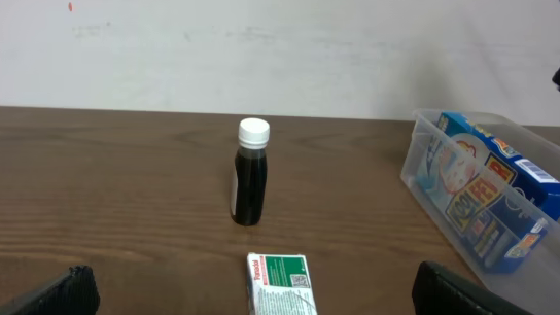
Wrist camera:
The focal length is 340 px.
After a 82 millimetres push forward along its pointing axis, is the end effector still shy of the container at <536, 286>?
a) Yes
b) No
Answer:
a) Yes
On which side, left or right, of the fingers is the container at <536, 286>?
a) right
b) left
Answer:
a) right
To aim at the container at <536, 286>, must I shift up or down in what my camera sees?
a) up
b) down
Answer:
b) down
